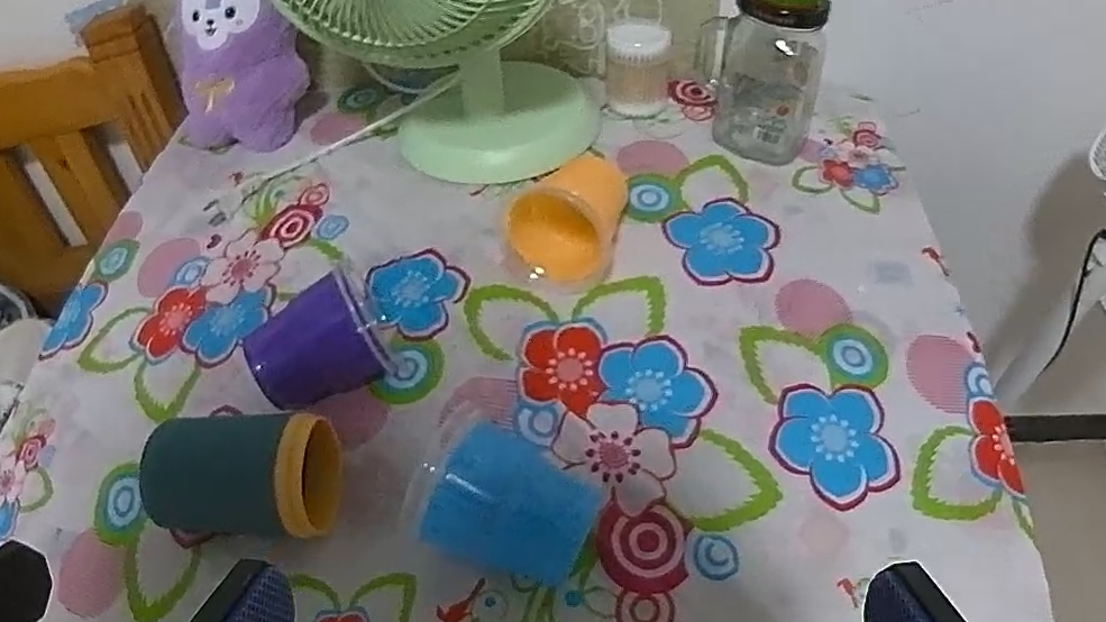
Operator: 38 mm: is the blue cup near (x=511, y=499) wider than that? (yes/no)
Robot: Yes
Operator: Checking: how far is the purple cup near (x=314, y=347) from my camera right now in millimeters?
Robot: 368 mm
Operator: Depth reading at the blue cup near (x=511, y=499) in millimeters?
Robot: 305 mm
